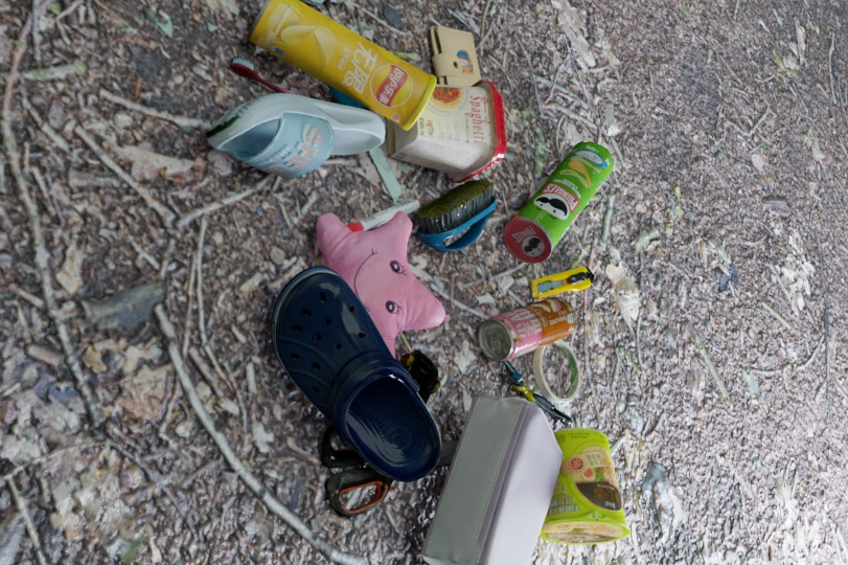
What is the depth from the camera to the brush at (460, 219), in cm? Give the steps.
Edge pixels: (416, 235), (493, 190)
Real span parallel to the image plane ≈ 11.4 cm
Apparent span = √((493 − 416)² + (235 − 190)²) = 89 px
Focal length ≈ 960 px
Distance = focal length × real span ÷ apparent span = 960 × 11.4 ÷ 89 = 123.0 cm
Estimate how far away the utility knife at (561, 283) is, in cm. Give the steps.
Edge pixels: (530, 290), (593, 275)
Real span parallel to the image plane ≈ 9.2 cm
Apparent span = √((593 − 530)² + (290 − 275)²) = 65 px
Distance = focal length × real span ÷ apparent span = 960 × 9.2 ÷ 65 = 135.9 cm
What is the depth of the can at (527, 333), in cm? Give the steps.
Edge pixels: (479, 346), (574, 312)
Real span parallel to the image plane ≈ 13.0 cm
Apparent span = √((574 − 479)² + (346 − 312)²) = 101 px
Distance = focal length × real span ÷ apparent span = 960 × 13.0 ÷ 101 = 123.6 cm
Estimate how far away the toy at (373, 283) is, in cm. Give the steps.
Edge pixels: (315, 223), (396, 350)
Real span parallel to the image plane ≈ 16.8 cm
Apparent span = √((396 − 315)² + (350 − 223)²) = 151 px
Distance = focal length × real span ÷ apparent span = 960 × 16.8 ÷ 151 = 106.8 cm
